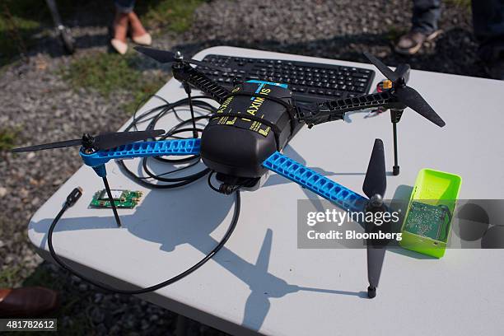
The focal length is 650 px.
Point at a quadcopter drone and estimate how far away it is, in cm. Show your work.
Position in the image: (263, 139)
Edge pixels: (16, 149), (441, 126)
Apparent size = √((441 - 16)² + (149 - 126)²) = 426 px
Physical size ≈ 63.2 cm
Distance from the camera = focal length × physical size / apparent size = 650 × 63.2 / 426 = 96.4 cm
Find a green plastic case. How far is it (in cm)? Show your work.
Position in the image: (427, 209)
Edge pixels: (419, 252), (441, 171)
Apparent size = √((441 - 419)² + (252 - 171)²) = 84 px
Physical size ≈ 12.7 cm
Distance from the camera = focal length × physical size / apparent size = 650 × 12.7 / 84 = 98.3 cm
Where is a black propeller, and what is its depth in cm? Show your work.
Position in the image: (377, 205)
Edge pixels: (371, 297), (377, 139)
Apparent size = √((377 - 371)² + (297 - 139)²) = 158 px
Physical size ≈ 20.9 cm
Distance from the camera = focal length × physical size / apparent size = 650 × 20.9 / 158 = 86.0 cm
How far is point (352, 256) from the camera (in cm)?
97.5
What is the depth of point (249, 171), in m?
0.937
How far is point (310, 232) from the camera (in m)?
1.008
